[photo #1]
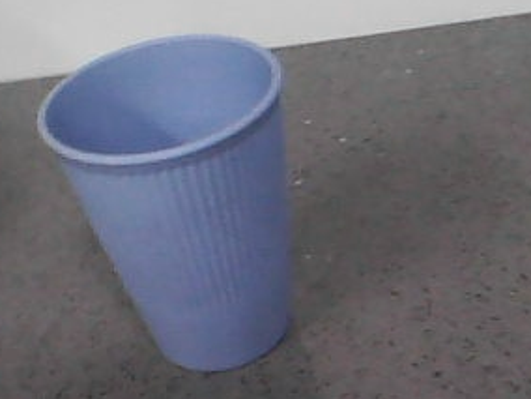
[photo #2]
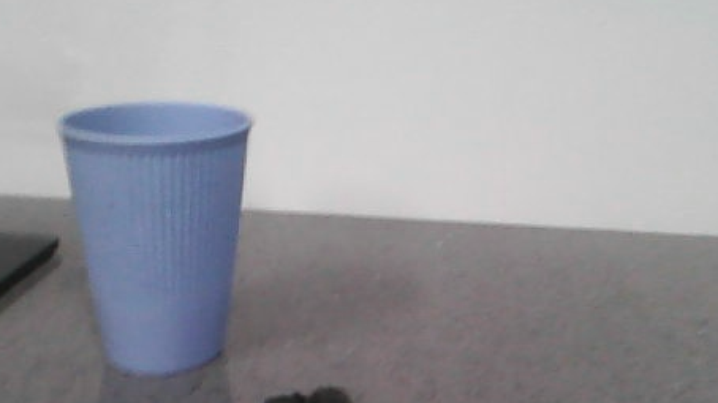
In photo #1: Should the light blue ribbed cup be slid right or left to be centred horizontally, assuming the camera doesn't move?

right

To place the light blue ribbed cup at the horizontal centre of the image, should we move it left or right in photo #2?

right

